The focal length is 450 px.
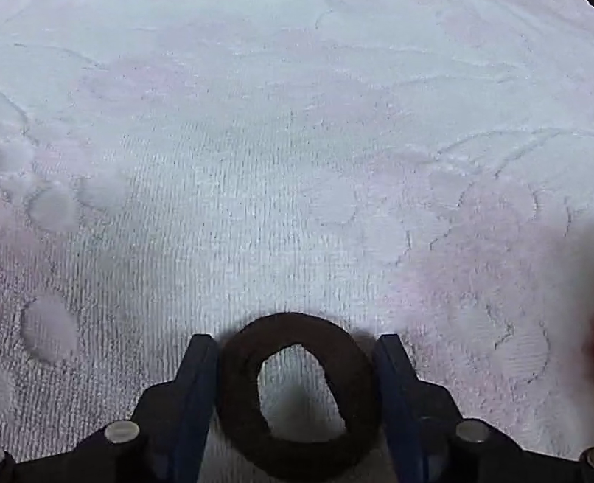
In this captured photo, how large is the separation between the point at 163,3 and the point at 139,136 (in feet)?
0.431

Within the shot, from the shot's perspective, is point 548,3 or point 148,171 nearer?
point 148,171

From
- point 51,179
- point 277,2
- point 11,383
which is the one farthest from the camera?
point 277,2

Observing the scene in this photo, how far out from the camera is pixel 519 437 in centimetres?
11.2

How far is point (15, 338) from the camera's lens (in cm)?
11.1

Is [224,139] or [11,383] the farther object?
[224,139]

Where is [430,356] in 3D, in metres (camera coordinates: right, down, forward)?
(0.039, 0.033, 0.125)

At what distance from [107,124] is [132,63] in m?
0.048

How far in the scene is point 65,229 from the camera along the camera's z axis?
0.433 feet

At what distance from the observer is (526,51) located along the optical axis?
0.863 ft

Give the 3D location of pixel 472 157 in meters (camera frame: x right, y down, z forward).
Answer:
(0.072, -0.034, 0.175)

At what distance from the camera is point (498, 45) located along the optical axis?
0.257 meters

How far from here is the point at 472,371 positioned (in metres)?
0.123

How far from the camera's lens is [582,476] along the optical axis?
62mm

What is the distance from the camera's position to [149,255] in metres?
0.132

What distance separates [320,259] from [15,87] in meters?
0.164

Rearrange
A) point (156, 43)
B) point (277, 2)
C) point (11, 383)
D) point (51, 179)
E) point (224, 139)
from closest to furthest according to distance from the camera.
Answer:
1. point (11, 383)
2. point (51, 179)
3. point (224, 139)
4. point (156, 43)
5. point (277, 2)

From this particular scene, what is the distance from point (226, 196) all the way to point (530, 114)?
16.6 cm

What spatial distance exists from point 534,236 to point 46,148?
0.611 ft

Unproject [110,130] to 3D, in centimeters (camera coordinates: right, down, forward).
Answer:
(-7.2, -4.2, 16.0)

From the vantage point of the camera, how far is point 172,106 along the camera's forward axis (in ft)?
0.568

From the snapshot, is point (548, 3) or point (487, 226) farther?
point (548, 3)

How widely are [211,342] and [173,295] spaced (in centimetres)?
2.1
